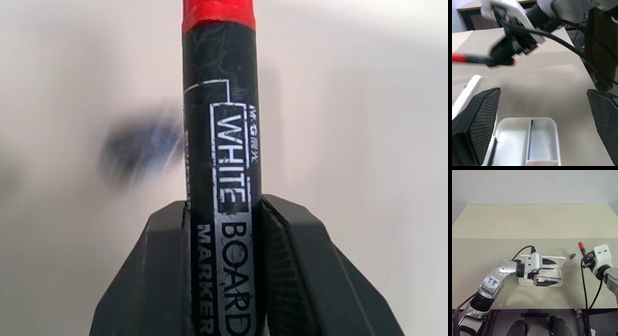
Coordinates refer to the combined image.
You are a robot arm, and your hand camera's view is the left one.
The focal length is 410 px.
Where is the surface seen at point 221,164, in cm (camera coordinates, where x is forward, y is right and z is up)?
(8.7, -0.1, 0.1)

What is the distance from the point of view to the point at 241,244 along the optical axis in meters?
0.084

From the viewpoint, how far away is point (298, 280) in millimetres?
66

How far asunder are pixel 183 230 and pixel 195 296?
0.60 inches

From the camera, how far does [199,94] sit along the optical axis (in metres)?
0.090

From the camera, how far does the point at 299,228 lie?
0.075m

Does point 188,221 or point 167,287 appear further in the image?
point 188,221

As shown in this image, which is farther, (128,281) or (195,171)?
(195,171)

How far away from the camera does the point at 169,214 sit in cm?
8.5

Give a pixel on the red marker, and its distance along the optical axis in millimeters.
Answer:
(219, 190), 86 millimeters

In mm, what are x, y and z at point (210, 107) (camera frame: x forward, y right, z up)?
(89, -3, 13)

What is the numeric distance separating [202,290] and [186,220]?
1.5 centimetres

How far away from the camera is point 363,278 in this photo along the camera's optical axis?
68 millimetres

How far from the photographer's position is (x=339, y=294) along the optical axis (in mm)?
64

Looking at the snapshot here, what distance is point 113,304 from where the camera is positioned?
0.203ft
